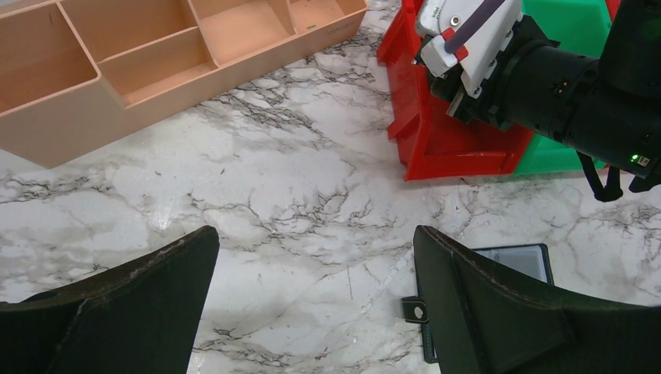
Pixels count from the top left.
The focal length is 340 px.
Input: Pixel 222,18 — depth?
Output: Approximately 0.314 m
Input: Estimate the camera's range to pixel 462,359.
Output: Approximately 0.098 m
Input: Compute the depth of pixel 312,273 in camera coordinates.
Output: Approximately 0.312 m
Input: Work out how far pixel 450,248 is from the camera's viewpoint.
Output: Approximately 0.112 m
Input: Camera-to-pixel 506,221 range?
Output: Approximately 0.369 m
